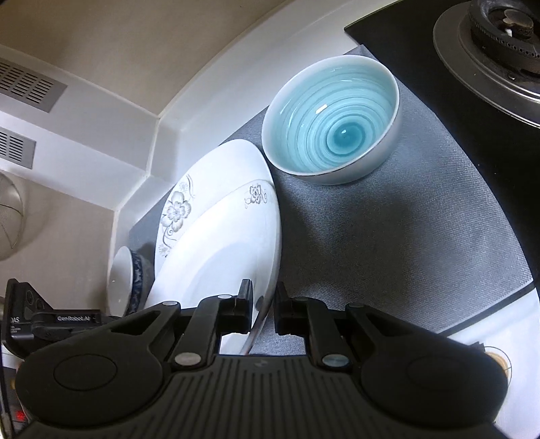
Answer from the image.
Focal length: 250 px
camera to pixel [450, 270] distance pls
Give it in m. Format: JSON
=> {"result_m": 0.125}
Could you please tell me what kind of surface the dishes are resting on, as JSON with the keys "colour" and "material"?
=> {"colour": "grey", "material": "cloth or fabric mat"}
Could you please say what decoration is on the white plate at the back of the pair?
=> A grey floral pattern
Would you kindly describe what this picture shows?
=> A black gripper is reaching towards white plates on a grey mat, with a bowl that is pale blue inside next to them and part of a stove burner at the upper right.
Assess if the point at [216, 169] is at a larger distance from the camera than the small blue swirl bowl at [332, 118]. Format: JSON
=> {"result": true}
